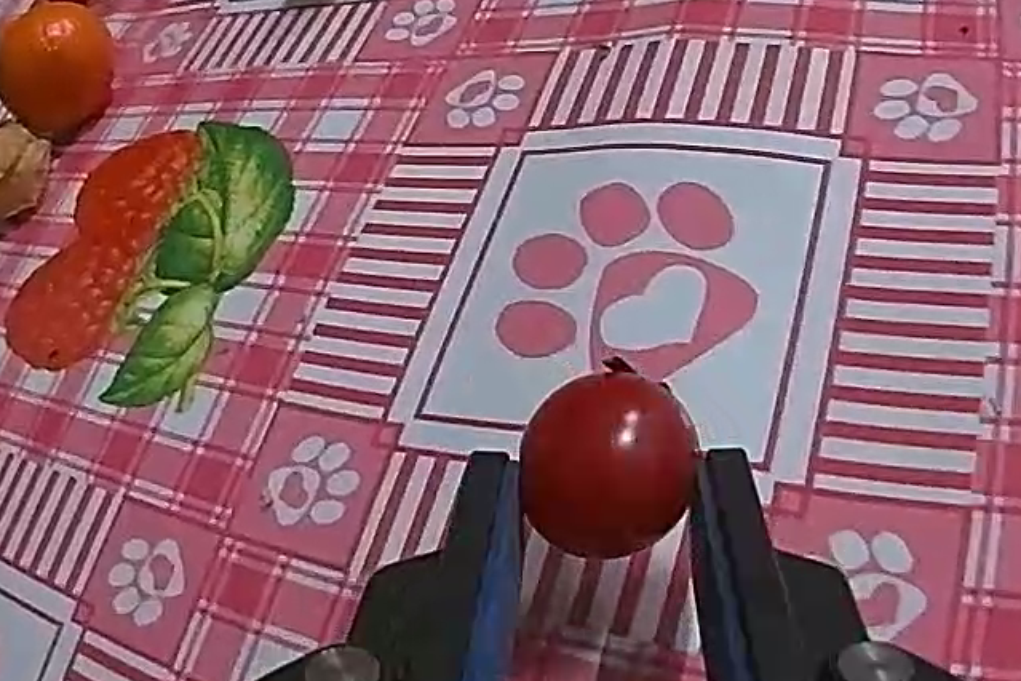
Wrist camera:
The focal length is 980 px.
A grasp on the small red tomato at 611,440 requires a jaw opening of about 2cm.
